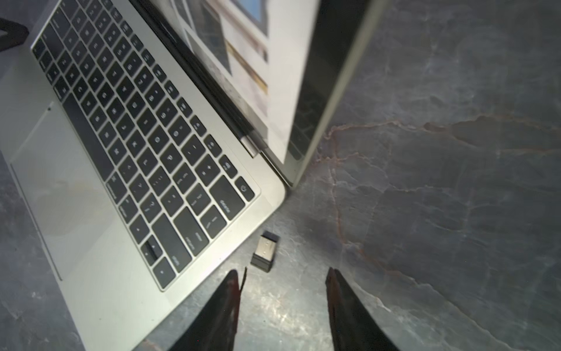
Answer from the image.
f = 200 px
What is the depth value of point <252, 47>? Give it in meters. 0.066 m
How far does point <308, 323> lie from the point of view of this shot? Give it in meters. 0.125 m
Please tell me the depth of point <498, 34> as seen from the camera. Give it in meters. 0.106 m
